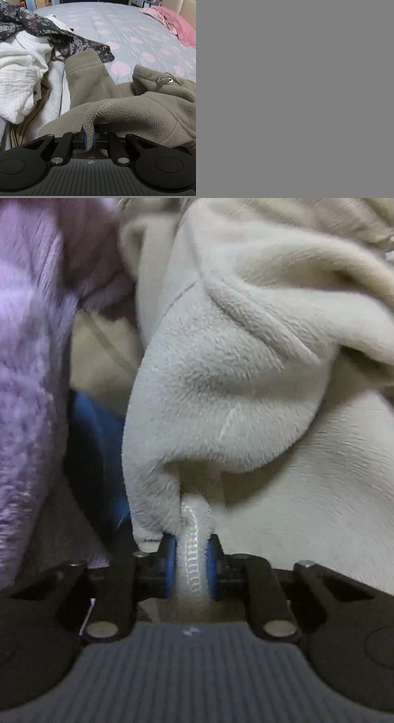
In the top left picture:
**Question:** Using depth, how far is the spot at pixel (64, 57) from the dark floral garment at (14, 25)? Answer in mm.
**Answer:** That's roughly 198 mm.

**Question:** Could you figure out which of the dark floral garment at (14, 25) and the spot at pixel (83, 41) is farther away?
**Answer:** The spot at pixel (83, 41) sits farther back.

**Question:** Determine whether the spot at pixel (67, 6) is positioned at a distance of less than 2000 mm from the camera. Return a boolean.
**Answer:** True

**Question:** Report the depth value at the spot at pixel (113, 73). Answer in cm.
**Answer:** 36.3 cm from the camera.

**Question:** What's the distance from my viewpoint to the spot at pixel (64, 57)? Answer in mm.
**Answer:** It's roughly 341 mm from the lens.

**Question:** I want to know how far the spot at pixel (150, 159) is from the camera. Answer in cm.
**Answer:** About 5.5 cm from the camera.

